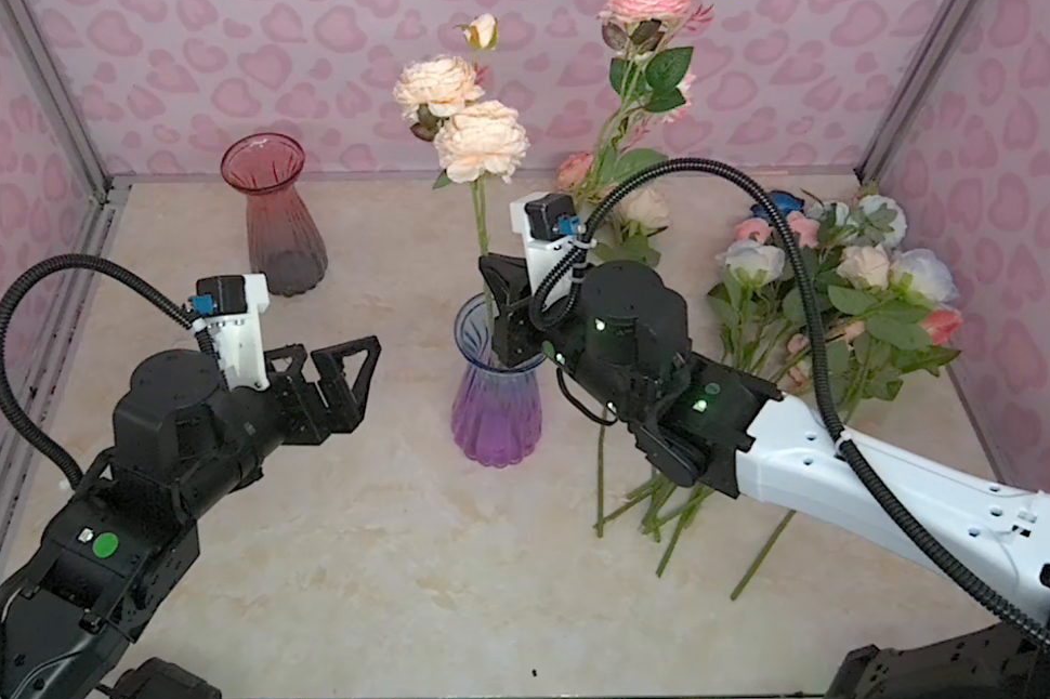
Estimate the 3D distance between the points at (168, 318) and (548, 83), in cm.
71.1
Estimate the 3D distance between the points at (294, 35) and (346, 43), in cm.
7.0
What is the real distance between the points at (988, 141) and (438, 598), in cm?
86.9
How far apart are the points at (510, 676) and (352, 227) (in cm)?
62.6
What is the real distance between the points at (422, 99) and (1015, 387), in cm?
82.8
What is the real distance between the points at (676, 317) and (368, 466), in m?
0.509
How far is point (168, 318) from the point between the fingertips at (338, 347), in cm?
16.5
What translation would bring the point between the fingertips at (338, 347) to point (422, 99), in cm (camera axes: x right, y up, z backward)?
7.6, 21.2, 4.8
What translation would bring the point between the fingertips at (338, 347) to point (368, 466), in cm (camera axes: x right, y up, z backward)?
0.6, -16.7, -22.6
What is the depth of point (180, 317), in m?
0.606
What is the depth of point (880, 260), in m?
1.015
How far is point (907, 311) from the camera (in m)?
0.987
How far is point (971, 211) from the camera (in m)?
1.046
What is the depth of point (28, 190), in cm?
109.6
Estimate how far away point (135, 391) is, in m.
0.517
